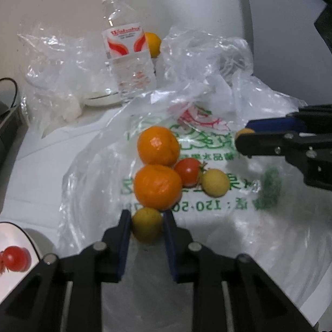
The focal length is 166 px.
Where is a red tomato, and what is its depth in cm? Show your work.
Location: (188, 169)
Edges: (184, 158), (197, 183)
Size in the image = √((197 - 184)² + (183 - 158)²) = 28 px
Physical size ≈ 2.6 cm
Distance = focal length × physical size / size in the image = 166 × 2.6 / 28 = 15.4 cm
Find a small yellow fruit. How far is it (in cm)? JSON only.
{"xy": [147, 225], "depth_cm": 11.0}
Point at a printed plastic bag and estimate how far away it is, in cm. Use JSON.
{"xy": [214, 221], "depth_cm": 12.7}
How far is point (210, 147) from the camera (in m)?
0.185
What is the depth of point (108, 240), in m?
0.086
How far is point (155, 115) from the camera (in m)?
0.188
